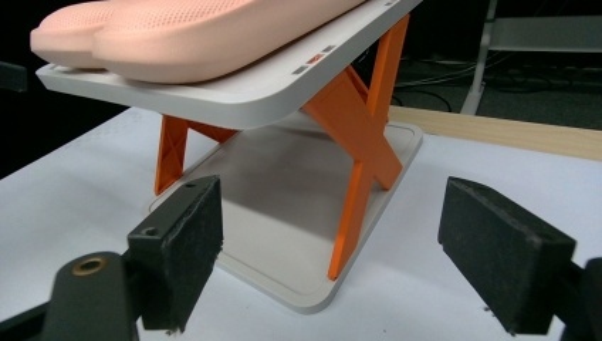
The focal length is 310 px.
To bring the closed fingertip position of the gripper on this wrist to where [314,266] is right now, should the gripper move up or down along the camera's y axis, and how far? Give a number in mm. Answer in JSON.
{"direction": "down", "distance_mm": 72}

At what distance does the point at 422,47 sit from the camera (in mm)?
2073

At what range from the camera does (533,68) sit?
176.7 cm

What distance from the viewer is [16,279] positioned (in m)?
0.31

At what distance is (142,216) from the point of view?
0.34 meters

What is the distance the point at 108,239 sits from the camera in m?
0.33

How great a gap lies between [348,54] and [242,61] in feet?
0.18

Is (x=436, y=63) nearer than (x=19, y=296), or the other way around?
(x=19, y=296)

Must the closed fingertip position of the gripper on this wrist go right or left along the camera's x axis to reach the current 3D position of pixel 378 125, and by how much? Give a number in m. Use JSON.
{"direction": "right", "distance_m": 0.048}

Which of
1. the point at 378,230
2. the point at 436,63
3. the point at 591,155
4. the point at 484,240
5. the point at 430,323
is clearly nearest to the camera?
the point at 484,240

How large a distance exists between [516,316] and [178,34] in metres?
0.15

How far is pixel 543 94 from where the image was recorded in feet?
5.14

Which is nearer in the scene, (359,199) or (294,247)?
(359,199)

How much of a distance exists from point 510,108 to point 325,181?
1606mm

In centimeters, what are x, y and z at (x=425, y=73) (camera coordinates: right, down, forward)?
(80.1, -62.5, 197.8)

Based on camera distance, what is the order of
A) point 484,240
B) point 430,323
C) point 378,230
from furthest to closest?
point 378,230 > point 430,323 > point 484,240

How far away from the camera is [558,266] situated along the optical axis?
6.3cm

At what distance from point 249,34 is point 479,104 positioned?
1.76 meters

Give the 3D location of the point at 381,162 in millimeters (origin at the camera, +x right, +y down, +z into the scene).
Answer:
(66, -6, 254)

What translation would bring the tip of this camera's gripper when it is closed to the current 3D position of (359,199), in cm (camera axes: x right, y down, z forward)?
(3.5, 1.5, 11.9)

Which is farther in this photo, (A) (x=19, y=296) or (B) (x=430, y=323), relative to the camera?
(A) (x=19, y=296)

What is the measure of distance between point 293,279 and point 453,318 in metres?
0.12

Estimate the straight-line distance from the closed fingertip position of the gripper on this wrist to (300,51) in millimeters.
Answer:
88

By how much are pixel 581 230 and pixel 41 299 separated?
1.557 feet

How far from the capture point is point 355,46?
16.8 cm

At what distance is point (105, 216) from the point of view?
36.3cm

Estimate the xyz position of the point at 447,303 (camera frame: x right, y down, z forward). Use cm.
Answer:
(10.6, 9.5, 22.0)
